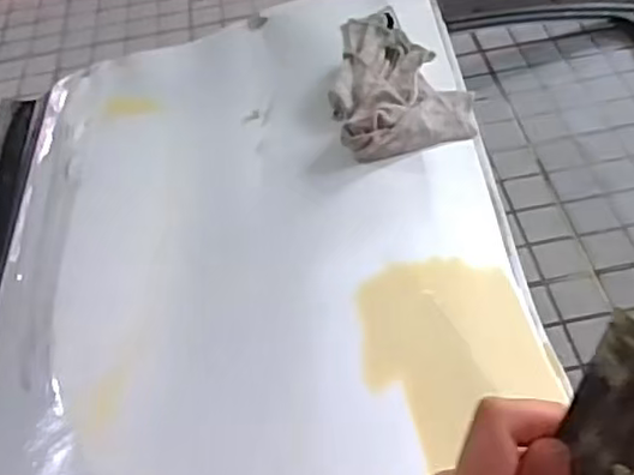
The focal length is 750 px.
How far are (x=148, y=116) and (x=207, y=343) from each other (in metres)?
0.526

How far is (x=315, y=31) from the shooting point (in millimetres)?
1376

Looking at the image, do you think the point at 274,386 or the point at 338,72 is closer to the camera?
the point at 274,386

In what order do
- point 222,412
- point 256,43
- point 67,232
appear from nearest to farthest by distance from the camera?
point 222,412 → point 67,232 → point 256,43

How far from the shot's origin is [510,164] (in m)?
1.399

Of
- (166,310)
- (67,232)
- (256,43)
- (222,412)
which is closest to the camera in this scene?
(222,412)

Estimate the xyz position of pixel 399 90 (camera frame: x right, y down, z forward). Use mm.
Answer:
(136, -243, 1231)

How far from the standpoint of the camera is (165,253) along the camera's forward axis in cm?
110.8

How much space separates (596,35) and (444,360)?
1103mm

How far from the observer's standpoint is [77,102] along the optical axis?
1451 mm

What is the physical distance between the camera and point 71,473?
90.6cm

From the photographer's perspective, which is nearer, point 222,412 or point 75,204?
point 222,412

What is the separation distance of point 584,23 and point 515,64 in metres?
0.211

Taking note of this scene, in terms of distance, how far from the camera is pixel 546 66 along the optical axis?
5.272 feet

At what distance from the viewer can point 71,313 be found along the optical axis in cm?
107.0

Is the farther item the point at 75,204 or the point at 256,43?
the point at 256,43

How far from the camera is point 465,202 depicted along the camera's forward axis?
1.094 meters

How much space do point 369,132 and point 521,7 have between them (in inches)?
31.70

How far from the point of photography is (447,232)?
1050mm

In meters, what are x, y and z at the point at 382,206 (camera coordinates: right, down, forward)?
(0.095, -0.044, 1.087)

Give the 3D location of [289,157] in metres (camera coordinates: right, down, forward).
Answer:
(-0.042, -0.125, 1.179)

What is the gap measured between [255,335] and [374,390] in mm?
202

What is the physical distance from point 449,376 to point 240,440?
257 mm
